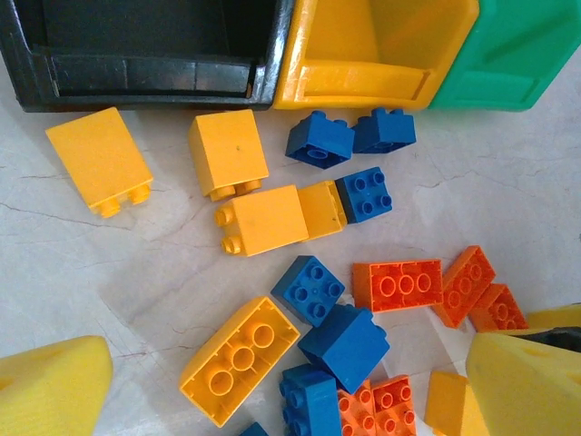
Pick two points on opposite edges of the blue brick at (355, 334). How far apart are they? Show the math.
Actual span ≈ 4.2 cm
Endpoints: (325, 368), (372, 316)
Apparent span = √((372 - 325)² + (368 - 316)²) = 70 px
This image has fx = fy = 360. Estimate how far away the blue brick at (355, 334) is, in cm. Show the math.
Depth = focal length · actual span / apparent span = 360 · 4.2 / 70 = 21.6 cm
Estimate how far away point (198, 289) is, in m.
0.20
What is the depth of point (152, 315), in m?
0.19
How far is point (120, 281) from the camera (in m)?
0.19
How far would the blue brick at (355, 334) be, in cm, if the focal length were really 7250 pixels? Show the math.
Depth = focal length · actual span / apparent span = 7250 · 4.2 / 70 = 435.0 cm
